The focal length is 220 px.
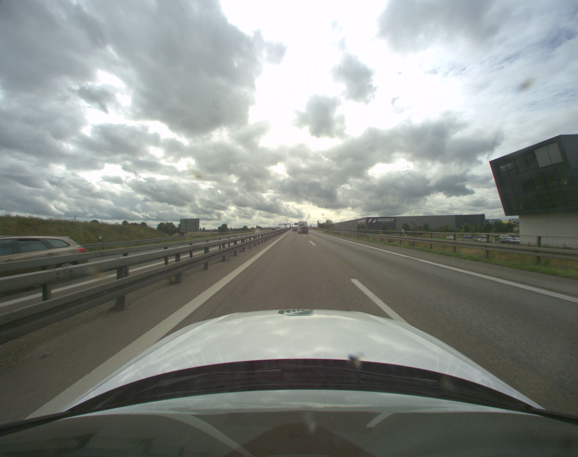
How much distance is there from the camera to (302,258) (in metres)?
10.5

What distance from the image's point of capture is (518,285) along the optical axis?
17.5 feet

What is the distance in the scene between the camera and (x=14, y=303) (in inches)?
183

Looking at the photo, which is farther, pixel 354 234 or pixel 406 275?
pixel 354 234

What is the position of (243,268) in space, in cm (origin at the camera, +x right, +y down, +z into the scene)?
(-189, 155, 819)

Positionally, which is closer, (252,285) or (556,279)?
(252,285)

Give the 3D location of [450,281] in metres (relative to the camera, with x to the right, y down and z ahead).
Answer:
(4.21, 1.44, 5.79)

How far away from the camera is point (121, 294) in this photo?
12.3ft

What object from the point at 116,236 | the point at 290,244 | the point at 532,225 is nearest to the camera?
the point at 290,244

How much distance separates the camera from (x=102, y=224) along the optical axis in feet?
125

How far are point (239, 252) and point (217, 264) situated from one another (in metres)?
4.05

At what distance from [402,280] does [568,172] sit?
68920 millimetres

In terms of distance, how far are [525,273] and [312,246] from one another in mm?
11322

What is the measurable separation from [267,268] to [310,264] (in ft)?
5.88

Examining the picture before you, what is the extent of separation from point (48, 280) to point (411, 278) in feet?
24.6

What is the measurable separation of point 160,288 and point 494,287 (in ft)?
27.3

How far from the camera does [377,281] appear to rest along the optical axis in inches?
235

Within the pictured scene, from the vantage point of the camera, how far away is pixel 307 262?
9.08 m

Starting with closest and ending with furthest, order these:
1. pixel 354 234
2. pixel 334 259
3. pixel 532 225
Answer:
pixel 334 259 < pixel 354 234 < pixel 532 225

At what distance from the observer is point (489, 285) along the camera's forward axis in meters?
5.40

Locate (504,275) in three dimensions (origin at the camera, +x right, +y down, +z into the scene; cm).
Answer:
(635, 142, 648)

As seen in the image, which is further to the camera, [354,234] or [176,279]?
[354,234]

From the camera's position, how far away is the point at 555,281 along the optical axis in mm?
5715
